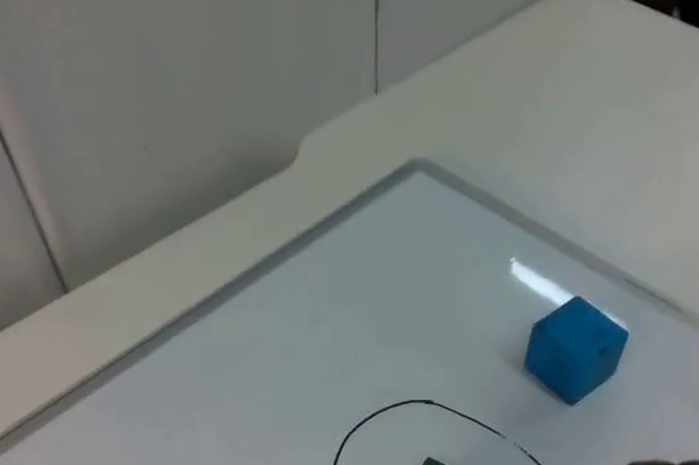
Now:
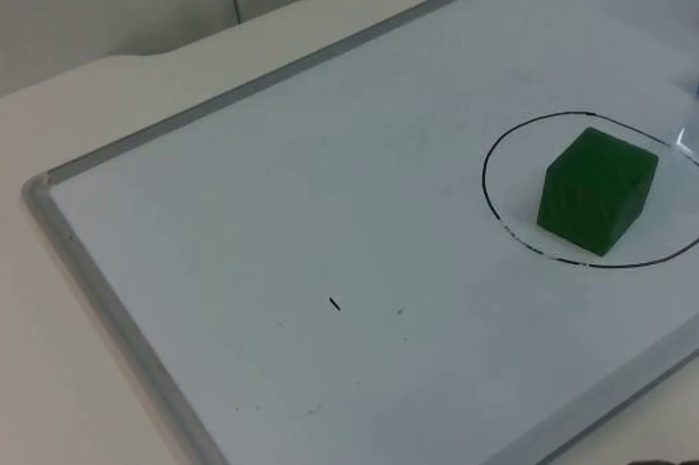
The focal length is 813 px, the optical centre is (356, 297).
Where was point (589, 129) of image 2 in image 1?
[429, 460]
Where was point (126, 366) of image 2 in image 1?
out of view
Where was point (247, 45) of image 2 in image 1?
[76, 330]
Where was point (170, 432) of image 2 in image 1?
out of view
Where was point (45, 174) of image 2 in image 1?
out of view
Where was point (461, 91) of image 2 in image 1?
[303, 378]
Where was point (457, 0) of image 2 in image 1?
[290, 261]
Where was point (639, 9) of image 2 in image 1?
[463, 266]
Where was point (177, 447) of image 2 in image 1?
out of view
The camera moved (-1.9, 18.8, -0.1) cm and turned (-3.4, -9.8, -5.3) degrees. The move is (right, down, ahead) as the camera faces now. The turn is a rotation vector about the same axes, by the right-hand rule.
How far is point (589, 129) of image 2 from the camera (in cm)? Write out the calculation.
Match in image 1: (429, 460)
Lens distortion: small
Corrected for the turn = (429, 460) rotated by (3.4, 9.8, 5.3) degrees = (557, 427)
Shift in y = 427 - 129 = 298 px
Pixels from centre = 427 - 297 = 130 px
Depth = (focal length * move down - pixels from centre * move ahead) / shift = (813 * 18.8 - 130 * (-0.1)) / 298 = (15284.4 - (-13)) / 298 = 15297.4 / 298 = 51.3 cm
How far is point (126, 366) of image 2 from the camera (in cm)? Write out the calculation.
Match in image 1: out of view, so can't triangulate
Depth by eye ≈ 48.6 cm
